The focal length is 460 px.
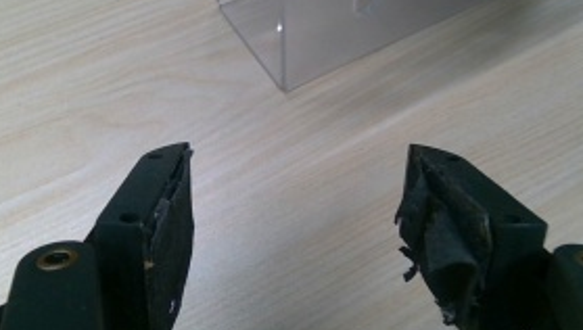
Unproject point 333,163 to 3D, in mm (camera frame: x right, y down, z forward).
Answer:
(16, 0, 176)

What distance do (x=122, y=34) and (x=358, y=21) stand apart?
112mm

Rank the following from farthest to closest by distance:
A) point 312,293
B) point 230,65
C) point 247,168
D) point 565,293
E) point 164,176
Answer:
point 230,65
point 247,168
point 312,293
point 164,176
point 565,293

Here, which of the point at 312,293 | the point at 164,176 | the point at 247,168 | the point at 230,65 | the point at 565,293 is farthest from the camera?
the point at 230,65

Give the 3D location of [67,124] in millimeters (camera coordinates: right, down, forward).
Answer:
(-94, -17, 185)

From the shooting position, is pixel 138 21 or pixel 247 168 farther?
pixel 138 21

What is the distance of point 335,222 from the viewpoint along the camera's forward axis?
16.4cm

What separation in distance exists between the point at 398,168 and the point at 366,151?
0.013m

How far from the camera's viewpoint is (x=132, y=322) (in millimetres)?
75

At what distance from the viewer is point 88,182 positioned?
0.561ft

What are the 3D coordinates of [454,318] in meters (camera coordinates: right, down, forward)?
(0.030, 0.029, 0.087)

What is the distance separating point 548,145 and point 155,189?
159 mm

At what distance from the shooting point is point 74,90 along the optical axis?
0.194 metres

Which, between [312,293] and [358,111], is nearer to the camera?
[312,293]

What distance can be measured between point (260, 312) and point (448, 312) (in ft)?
0.244

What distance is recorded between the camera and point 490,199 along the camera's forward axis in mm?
82

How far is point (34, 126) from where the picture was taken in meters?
0.184

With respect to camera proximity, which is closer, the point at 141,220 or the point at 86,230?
the point at 141,220

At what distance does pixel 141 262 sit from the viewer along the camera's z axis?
72mm

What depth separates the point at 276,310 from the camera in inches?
5.86

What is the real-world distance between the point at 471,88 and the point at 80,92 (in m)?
0.168

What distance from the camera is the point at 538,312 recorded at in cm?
7.6

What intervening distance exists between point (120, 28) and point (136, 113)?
2.15 inches
